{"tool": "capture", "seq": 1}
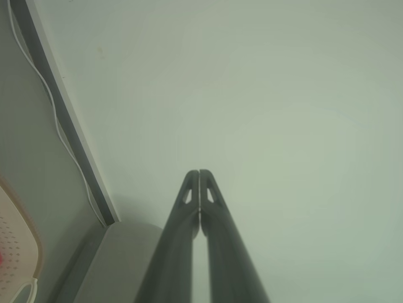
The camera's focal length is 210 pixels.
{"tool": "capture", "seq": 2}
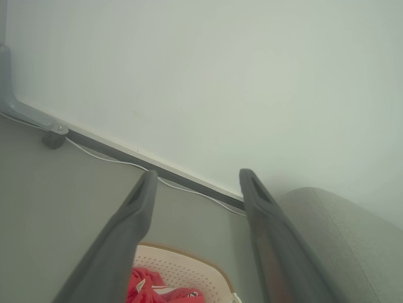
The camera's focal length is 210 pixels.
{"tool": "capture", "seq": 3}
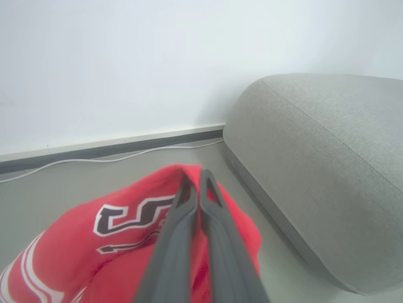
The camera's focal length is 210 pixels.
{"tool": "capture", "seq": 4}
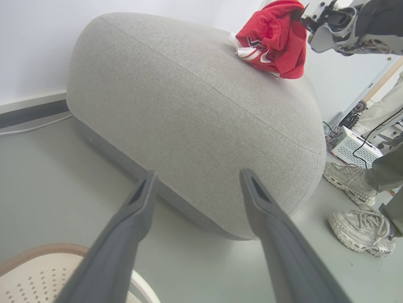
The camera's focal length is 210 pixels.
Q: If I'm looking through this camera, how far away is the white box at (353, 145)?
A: Approx. 1259 mm.
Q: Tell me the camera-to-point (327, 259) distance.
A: Approx. 619 mm.
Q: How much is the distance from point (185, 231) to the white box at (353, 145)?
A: Approx. 1273 mm.
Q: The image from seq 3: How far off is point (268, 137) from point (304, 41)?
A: Approx. 456 mm.
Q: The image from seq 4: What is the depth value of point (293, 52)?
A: Approx. 381 mm.
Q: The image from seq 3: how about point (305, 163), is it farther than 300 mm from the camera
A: Yep.
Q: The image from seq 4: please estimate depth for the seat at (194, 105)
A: Approx. 349 mm.
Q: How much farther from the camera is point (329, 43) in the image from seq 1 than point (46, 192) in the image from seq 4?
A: 111 mm.
